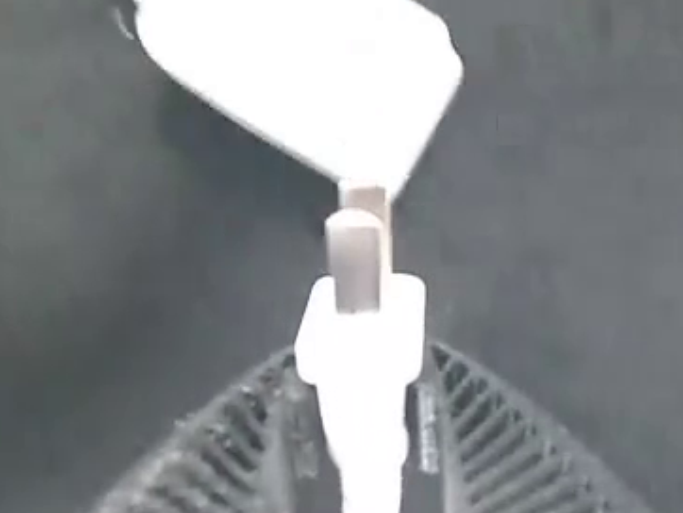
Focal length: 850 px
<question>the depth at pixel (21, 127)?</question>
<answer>Approximately 16.5 cm.</answer>
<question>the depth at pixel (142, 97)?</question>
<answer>Approximately 16.5 cm.</answer>
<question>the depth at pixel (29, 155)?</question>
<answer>Approximately 16.5 cm.</answer>
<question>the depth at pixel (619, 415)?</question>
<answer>Approximately 16.7 cm.</answer>
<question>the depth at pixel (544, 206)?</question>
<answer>Approximately 16.7 cm.</answer>
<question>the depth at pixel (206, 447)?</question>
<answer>Approximately 10.3 cm.</answer>
